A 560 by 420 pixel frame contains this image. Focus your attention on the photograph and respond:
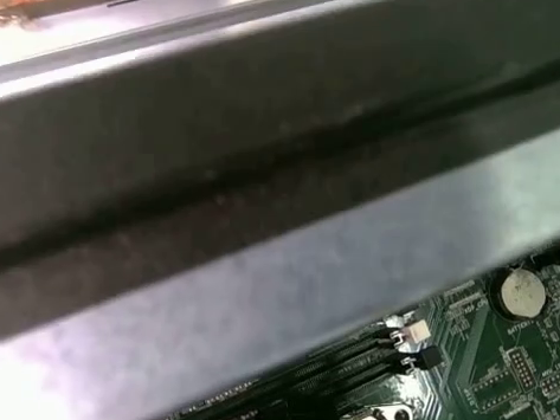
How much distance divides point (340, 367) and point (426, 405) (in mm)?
37

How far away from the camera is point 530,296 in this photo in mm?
185

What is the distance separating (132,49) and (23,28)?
4.5 cm

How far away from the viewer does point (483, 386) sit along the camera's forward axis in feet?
0.585

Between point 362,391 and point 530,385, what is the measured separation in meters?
0.071

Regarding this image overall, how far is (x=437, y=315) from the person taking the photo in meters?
0.183

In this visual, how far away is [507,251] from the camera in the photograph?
9.6cm

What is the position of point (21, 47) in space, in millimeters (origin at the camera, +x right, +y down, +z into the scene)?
(-110, -69, 203)

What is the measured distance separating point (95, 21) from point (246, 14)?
0.224 ft

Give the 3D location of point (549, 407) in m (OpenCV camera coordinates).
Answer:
(0.108, 0.079, 0.181)

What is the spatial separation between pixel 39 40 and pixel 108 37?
2.8 centimetres

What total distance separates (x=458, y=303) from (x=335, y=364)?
2.25 inches

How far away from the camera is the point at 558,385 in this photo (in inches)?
7.24

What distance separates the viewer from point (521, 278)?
0.611 ft

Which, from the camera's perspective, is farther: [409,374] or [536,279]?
[536,279]

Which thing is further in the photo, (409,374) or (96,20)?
(96,20)

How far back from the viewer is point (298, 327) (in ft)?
0.280

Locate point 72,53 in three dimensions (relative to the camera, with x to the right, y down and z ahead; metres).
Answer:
(-0.090, -0.068, 0.207)

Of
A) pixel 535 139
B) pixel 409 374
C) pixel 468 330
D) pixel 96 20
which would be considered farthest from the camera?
pixel 96 20

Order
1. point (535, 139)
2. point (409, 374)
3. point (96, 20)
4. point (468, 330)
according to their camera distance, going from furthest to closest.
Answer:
point (96, 20), point (468, 330), point (409, 374), point (535, 139)

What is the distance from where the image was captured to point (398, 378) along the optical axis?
0.174 meters

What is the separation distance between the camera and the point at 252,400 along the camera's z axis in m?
0.162
